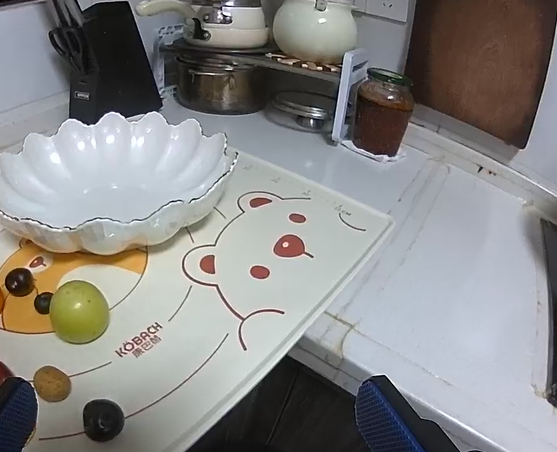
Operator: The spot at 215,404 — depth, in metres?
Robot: ~0.248 metres.
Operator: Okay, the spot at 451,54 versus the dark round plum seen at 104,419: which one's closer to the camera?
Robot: The dark round plum seen at 104,419.
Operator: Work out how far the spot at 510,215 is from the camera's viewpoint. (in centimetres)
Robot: ~59.9 centimetres.
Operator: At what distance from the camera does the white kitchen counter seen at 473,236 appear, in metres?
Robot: ~0.510 metres.
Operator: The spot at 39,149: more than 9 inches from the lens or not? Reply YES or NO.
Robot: YES.
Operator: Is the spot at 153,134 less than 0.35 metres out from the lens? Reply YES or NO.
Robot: NO.
